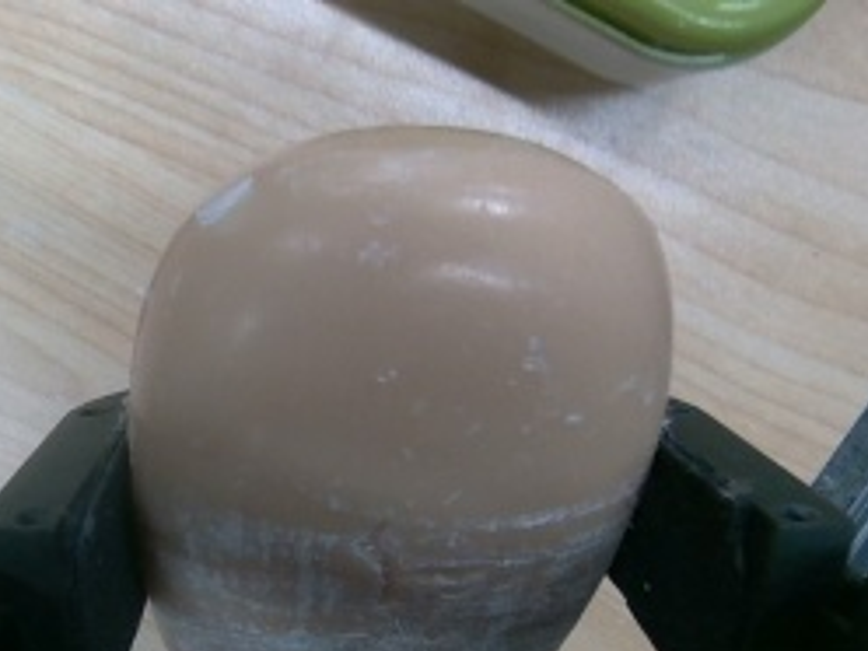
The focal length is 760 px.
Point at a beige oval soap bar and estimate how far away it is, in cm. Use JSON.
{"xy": [404, 341], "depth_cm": 7.1}
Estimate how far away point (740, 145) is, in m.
0.147
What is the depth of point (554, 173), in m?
0.073
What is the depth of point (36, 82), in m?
0.138
